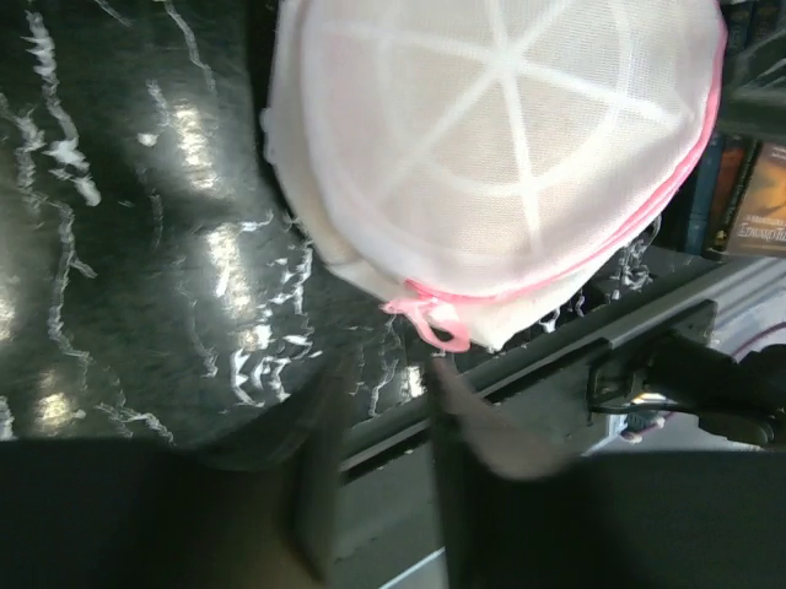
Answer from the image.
Does the hand's line of travel pass the laundry bag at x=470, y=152 at a distance of 0.8 inches or less?
No

How far is the laundry bag in front of your fingers, counting only the gripper's forward direction? No need to be exact.
3 inches.

